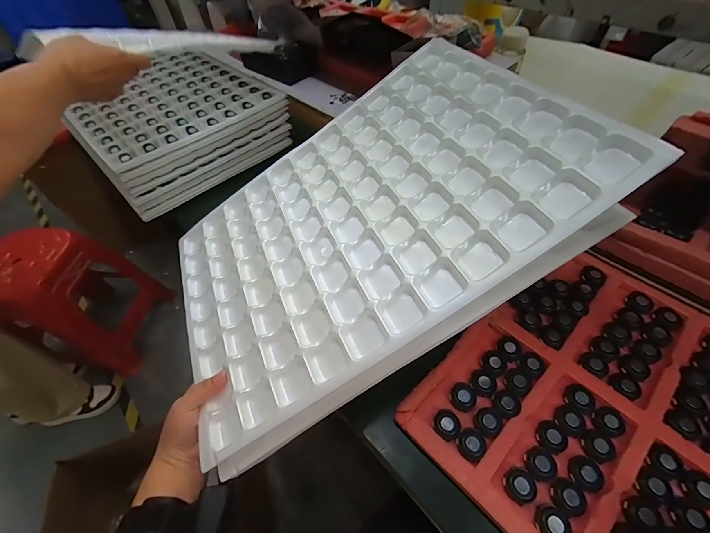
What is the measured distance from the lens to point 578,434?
350 millimetres

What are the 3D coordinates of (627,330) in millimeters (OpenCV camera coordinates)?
(354, 84, 411)

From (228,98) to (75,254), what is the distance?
793 mm

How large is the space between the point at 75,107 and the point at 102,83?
15.46 inches

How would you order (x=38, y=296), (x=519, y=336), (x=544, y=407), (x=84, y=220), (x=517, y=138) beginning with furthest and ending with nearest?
(x=84, y=220) → (x=38, y=296) → (x=519, y=336) → (x=544, y=407) → (x=517, y=138)

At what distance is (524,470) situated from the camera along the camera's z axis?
1.073 feet

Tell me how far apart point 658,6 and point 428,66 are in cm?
24.8

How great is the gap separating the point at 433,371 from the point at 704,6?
407 millimetres

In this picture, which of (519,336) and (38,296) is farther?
(38,296)

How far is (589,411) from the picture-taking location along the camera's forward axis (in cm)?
36.5

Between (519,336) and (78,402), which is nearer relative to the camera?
(519,336)

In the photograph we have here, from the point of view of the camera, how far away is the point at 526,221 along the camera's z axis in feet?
0.982

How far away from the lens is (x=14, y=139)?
0.250 m

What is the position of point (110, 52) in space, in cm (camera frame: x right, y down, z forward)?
(-30.3, -26.4, 39.2)

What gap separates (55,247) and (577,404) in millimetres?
1355

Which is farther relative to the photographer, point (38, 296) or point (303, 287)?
point (38, 296)

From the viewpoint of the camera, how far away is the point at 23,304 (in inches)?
36.50

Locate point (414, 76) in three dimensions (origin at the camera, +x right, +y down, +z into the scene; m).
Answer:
(0.086, -0.272, 0.454)

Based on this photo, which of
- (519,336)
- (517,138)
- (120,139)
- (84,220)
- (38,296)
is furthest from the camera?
(84,220)

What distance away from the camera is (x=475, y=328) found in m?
0.429

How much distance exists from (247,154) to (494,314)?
58.4 cm

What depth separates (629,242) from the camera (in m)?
0.431

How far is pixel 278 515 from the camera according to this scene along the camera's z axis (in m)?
0.946
